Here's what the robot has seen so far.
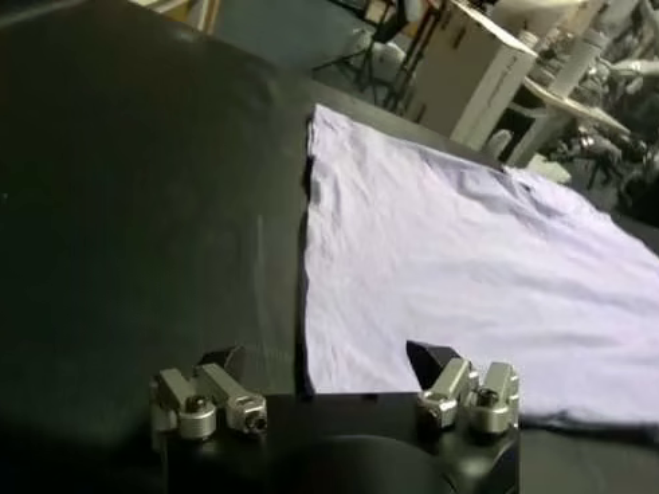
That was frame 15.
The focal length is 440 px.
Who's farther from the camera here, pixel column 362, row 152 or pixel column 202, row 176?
pixel column 362, row 152

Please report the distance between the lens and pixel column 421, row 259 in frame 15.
40.2 cm

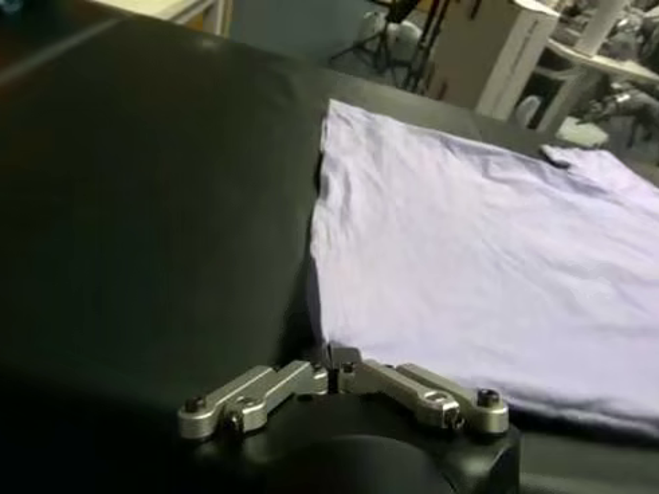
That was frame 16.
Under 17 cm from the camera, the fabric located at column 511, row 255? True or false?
false

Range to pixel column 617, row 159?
67.2 cm

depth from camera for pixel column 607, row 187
57.7 cm

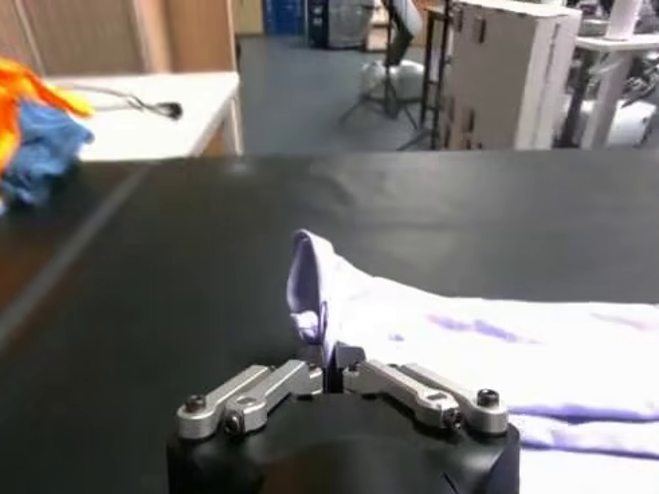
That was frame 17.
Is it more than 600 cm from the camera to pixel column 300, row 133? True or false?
false

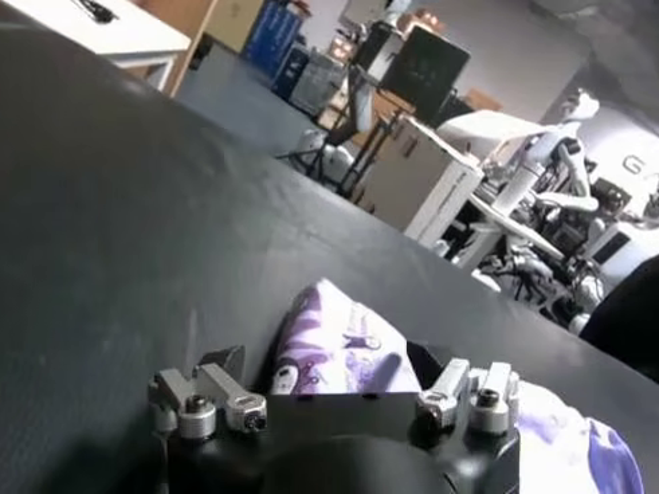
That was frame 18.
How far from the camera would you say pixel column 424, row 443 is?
14.9 cm

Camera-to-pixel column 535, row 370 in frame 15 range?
34.6 cm

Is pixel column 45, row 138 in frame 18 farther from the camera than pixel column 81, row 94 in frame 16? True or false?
false

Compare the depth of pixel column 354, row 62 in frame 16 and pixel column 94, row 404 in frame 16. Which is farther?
pixel column 354, row 62 in frame 16

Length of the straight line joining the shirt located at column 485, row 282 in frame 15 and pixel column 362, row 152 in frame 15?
20.7 cm

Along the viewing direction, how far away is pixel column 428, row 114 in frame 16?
63.7 cm

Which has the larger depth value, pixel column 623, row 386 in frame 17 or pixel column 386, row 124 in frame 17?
pixel column 386, row 124 in frame 17

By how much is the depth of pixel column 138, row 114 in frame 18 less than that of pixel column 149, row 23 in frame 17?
129.7 cm

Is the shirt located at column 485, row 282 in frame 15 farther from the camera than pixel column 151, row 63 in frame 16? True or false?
false

